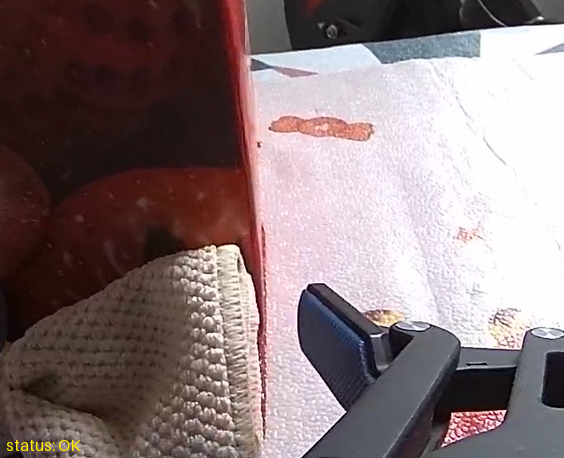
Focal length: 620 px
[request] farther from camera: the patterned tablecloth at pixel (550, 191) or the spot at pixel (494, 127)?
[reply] the spot at pixel (494, 127)
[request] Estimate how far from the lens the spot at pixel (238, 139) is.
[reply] 174 millimetres
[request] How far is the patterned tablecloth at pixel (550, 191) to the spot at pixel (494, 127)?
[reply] 73 millimetres
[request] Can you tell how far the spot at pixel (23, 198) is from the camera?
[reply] 178 millimetres
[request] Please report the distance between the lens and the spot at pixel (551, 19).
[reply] 1088 millimetres
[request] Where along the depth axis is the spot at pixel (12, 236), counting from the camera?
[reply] 186 millimetres
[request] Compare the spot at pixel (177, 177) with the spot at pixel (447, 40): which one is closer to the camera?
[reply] the spot at pixel (177, 177)
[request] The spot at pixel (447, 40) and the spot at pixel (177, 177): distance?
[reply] 383 millimetres
